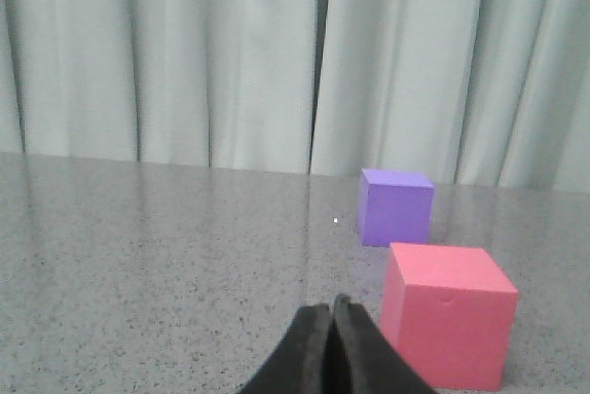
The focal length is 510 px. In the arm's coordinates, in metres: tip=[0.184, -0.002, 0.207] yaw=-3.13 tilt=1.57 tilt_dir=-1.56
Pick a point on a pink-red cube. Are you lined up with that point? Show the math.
Pink-red cube: pixel (448, 302)
Where the gripper would land, going straight down: below the picture
Offset right in the picture ≈ 0.070 m
Offset up in the picture ≈ 0.136 m
Picture right, in the arm's axes = (cos(yaw), sin(yaw)) = (cos(-3.13), sin(-3.13)) = (-1.000, -0.012)
Picture up, in the arm's axes = (-sin(yaw), cos(yaw)) = (0.012, -1.000)
Move = offset right × picture right + offset up × picture up = 0.070 × (-1.000, -0.012) + 0.136 × (0.012, -1.000) = (-0.068, -0.137) m
Target = tip + move = (0.184, -0.002) + (-0.068, -0.137) = (0.116, -0.139) m
Length of the move = √((-0.068)² + (-0.137)²) = 0.153 m
Lined up (within 0.02 m)? 0.153 ≥ 0.02, so no
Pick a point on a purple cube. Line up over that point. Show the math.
Purple cube: pixel (396, 198)
Where the gripper would land, going straight down: below the picture
Offset right in the picture ≈ 0.072 m
Offset up in the picture ≈ 0.344 m
Picture right, in the arm's axes = (cos(yaw), sin(yaw)) = (cos(-3.13), sin(-3.13)) = (-1.000, -0.012)
Picture up, in the arm's axes = (-sin(yaw), cos(yaw)) = (0.012, -1.000)
Move = offset right × picture right + offset up × picture up = 0.072 × (-1.000, -0.012) + 0.344 × (0.012, -1.000) = (-0.068, -0.345) m
Target = tip + move = (0.184, -0.002) + (-0.068, -0.345) = (0.116, -0.347) m
Length of the move = √((-0.068)² + (-0.345)²) = 0.352 m
Already lined up (within 0.02 m)? 0.352 ≥ 0.02, so no
